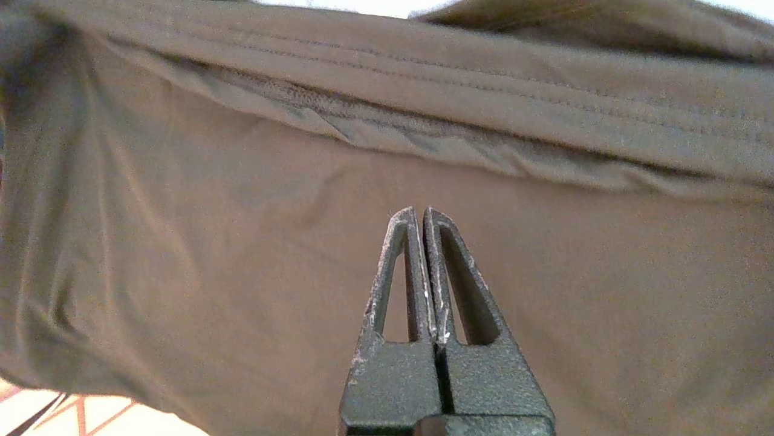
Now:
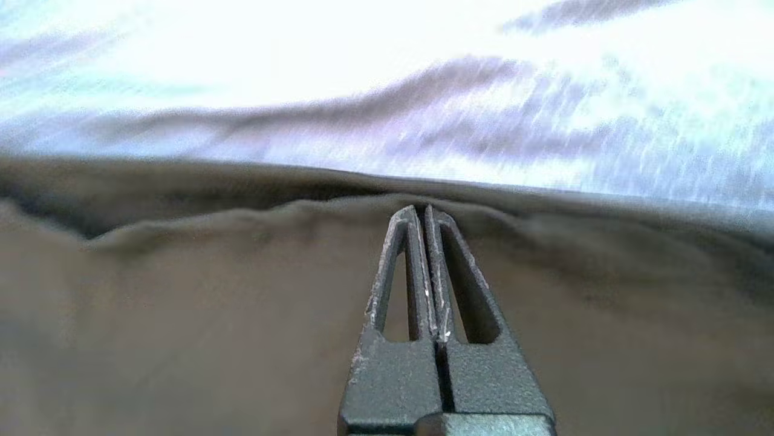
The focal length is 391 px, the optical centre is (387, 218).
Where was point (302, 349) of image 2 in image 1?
[360, 123]
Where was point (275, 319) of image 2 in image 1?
[336, 99]
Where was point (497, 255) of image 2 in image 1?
[547, 34]
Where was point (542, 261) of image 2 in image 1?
[590, 38]
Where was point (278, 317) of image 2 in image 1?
[338, 97]
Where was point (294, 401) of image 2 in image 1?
[352, 165]
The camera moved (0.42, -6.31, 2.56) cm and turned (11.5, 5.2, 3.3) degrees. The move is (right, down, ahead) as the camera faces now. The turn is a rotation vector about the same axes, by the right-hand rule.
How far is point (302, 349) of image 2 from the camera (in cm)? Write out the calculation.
Match in image 1: (360, 123)
Lens distortion: small
Without the rotation = (360, 123) rotated by (-11.5, -5.2, -3.3) degrees = (322, 205)
Parallax in y = 205 - 349 = -144 px
Pixels from centre = 205 - 218 = -13 px
Depth = (focal length * move down - pixels from centre * move ahead) / parallax = (391 * (-6.31) - (-13) * 2.56) / (-144) = (-2467.21 - (-33.28)) / (-144) = -2433.93 / (-144) = 16.9 cm
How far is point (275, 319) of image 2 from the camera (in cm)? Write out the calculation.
Match in image 1: (336, 99)
Lens distortion: small
Without the rotation = (336, 99) rotated by (-11.5, -5.2, -3.3) degrees = (298, 184)
Parallax in y = 184 - 319 = -135 px
Pixels from centre = 184 - 218 = -34 px
Depth = (focal length * move down - pixels from centre * move ahead) / parallax = (391 * (-6.31) - (-34) * 2.56) / (-135) = (-2467.21 - (-87.04)) / (-135) = -2380.17 / (-135) = 17.6 cm
